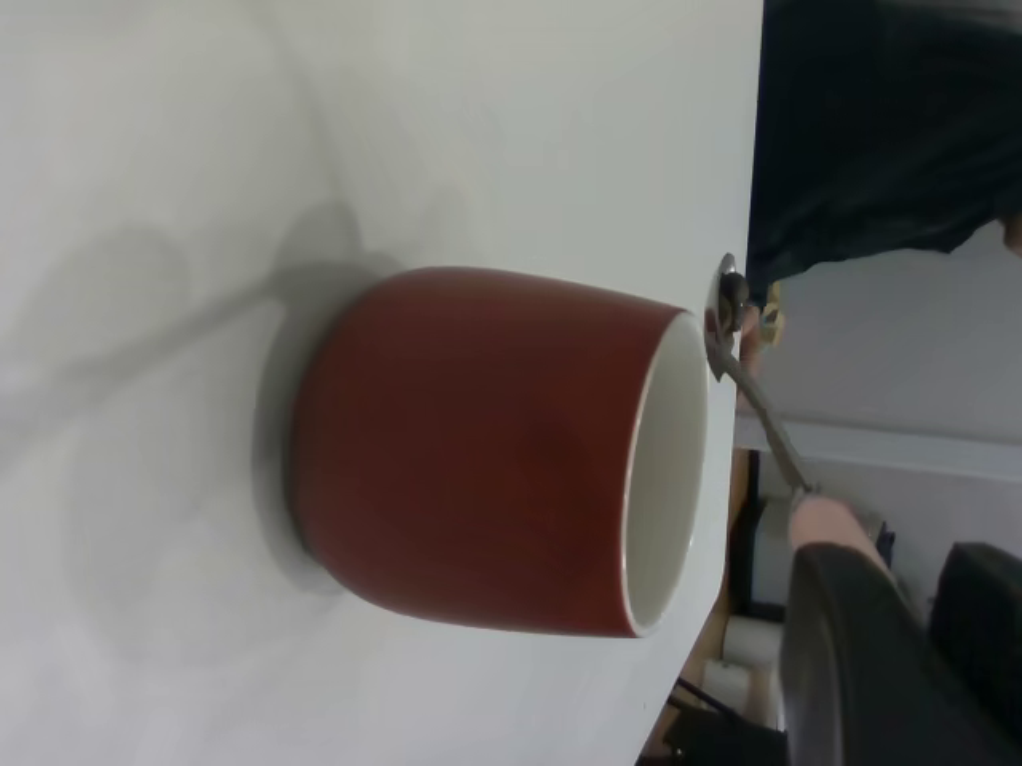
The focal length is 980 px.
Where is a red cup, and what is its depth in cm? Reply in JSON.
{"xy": [499, 438], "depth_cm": 21.4}
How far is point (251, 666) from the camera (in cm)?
24.8
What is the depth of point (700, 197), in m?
0.65
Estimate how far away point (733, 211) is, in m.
0.75
